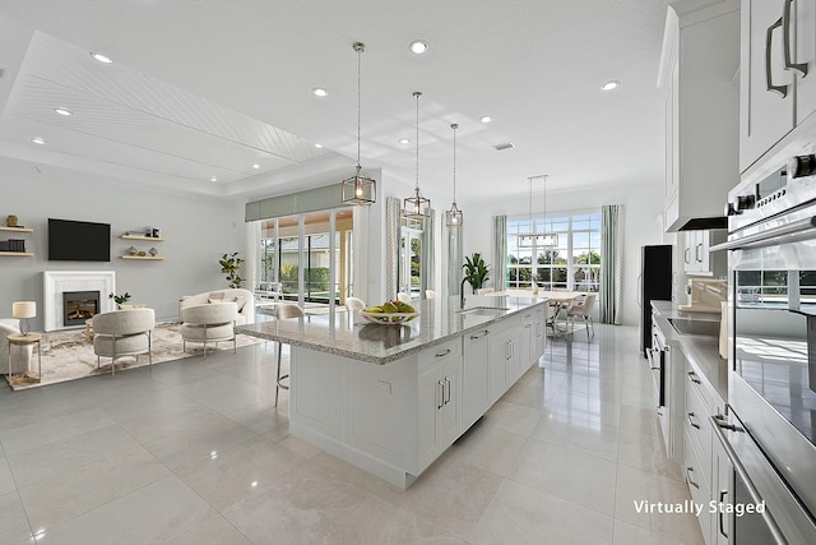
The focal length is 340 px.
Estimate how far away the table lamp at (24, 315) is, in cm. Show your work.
Edges: (24, 300), (24, 335)
Physical size: about 39.1 cm
Size in the image = 335 - 300 = 35 px
Depth = focal length * physical size / size in the image = 340 * 39.1 / 35 = 379.8 cm
